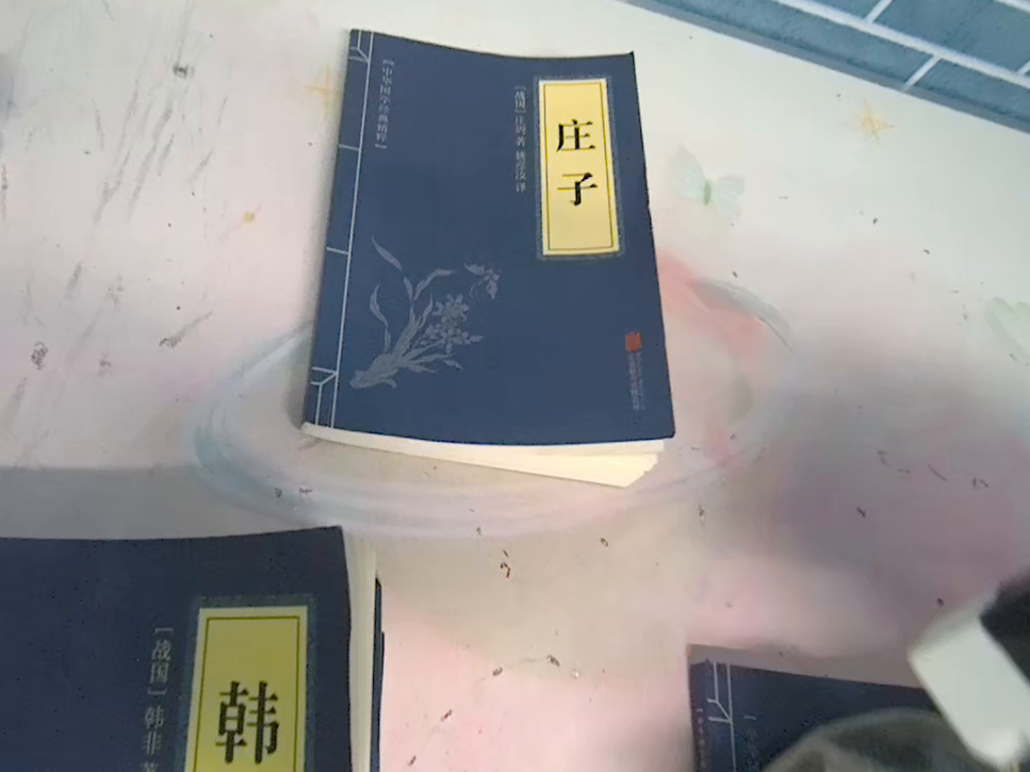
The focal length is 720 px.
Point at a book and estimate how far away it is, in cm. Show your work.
Position in the image: (489, 311)
Edges: (327, 232), (656, 274)
Size in pixels = √((656 − 327)² + (274 − 232)²) = 332 px
Real size ≈ 12.8 cm
Depth = focal length × real size ÷ size in pixels = 720 × 12.8 ÷ 332 = 27.8 cm
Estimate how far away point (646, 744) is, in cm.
24.7
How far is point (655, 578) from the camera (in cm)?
27.1
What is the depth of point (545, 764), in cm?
23.5
